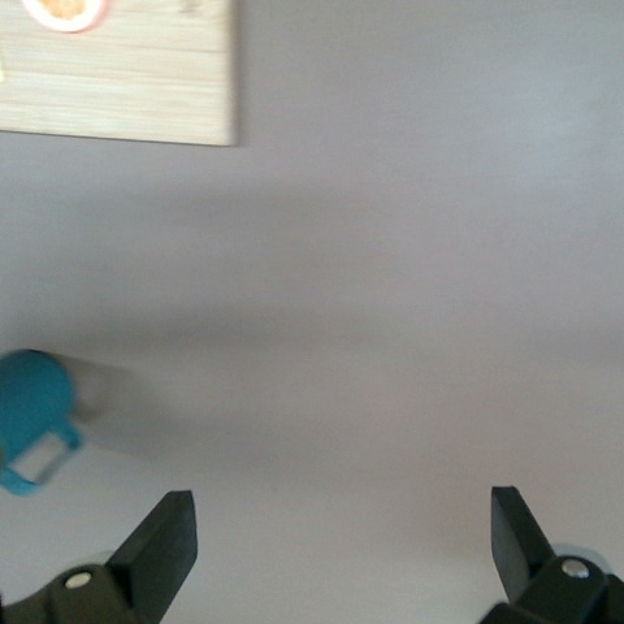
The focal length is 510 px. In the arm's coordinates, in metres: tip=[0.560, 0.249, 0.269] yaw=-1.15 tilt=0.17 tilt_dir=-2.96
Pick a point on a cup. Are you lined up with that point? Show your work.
Cup: at (17, 397)
Going straight down, the gripper lands at: (374, 298)
Gap right in the image ≈ -0.271 m
Gap up in the image ≈ -0.060 m
Image right, in the arm's axes = (cos(yaw), sin(yaw)) = (cos(-1.15), sin(-1.15)) = (0.408, -0.913)
Image up, in the arm's axes = (-sin(yaw), cos(yaw)) = (0.913, 0.408)
Move = gap right · image right + gap up · image up = -0.271 · (0.408, -0.913) + (-0.060) · (0.913, 0.408) = (-0.165, 0.223) m
New position = tip + move = (0.560, 0.249) + (-0.165, 0.223) = (0.395, 0.472) m
Distance to move = √((-0.165)² + 0.223²) = 0.277 m
Lined up (within 0.02 m)? 0.277 ≥ 0.02, so no
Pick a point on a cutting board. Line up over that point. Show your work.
Cutting board: at (150, 74)
Going straight down, the gripper lands at: (374, 298)
Gap right in the image ≈ -0.161 m
Gap up in the image ≈ 0.172 m
Image right, in the arm's axes = (cos(yaw), sin(yaw)) = (cos(-1.15), sin(-1.15)) = (0.408, -0.913)
Image up, in the arm's axes = (-sin(yaw), cos(yaw)) = (0.913, 0.408)
Move = gap right · image right + gap up · image up = -0.161 · (0.408, -0.913) + 0.172 · (0.913, 0.408) = (0.091, 0.217) m
New position = tip + move = (0.560, 0.249) + (0.091, 0.217) = (0.651, 0.466) m
Distance to move = √(0.091² + 0.217²) = 0.235 m
Already lined up (within 0.02 m)? 0.235 ≥ 0.02, so no
